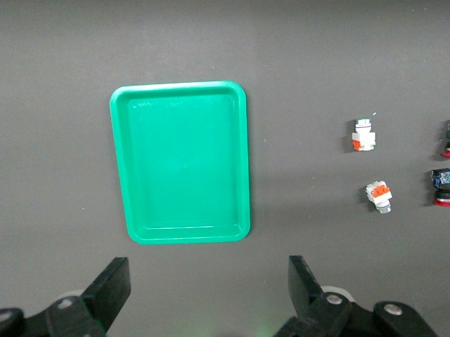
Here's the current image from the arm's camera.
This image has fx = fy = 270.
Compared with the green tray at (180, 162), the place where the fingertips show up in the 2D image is lower.
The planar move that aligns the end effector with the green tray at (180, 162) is 8.9 cm to the left and 4.5 cm up.
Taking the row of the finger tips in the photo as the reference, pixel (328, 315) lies below it.
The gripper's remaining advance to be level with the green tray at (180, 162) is 41.8 cm.
